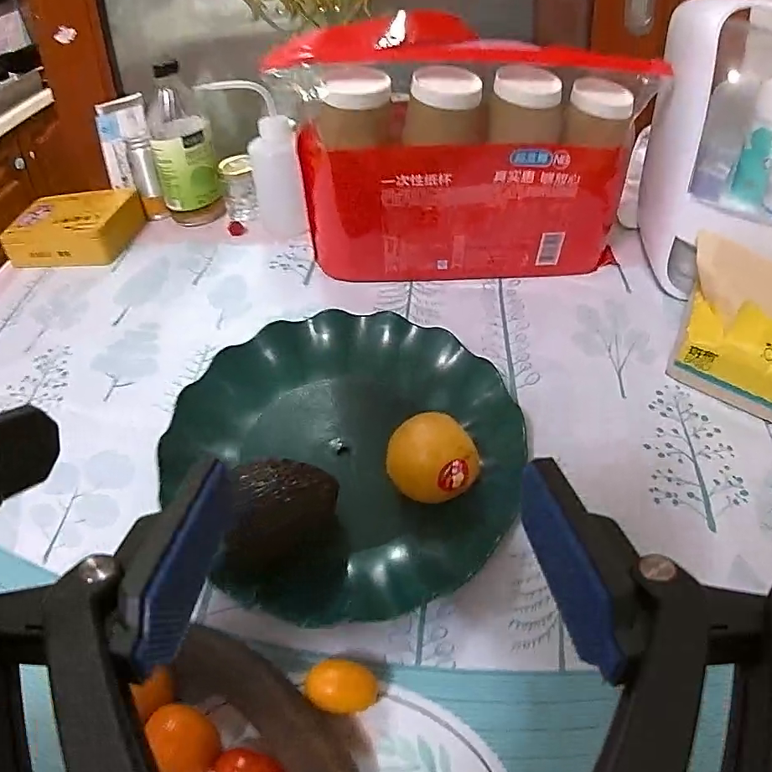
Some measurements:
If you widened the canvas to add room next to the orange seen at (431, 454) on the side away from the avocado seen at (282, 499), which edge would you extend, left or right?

Right

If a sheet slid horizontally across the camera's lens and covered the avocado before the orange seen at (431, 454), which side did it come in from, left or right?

Left

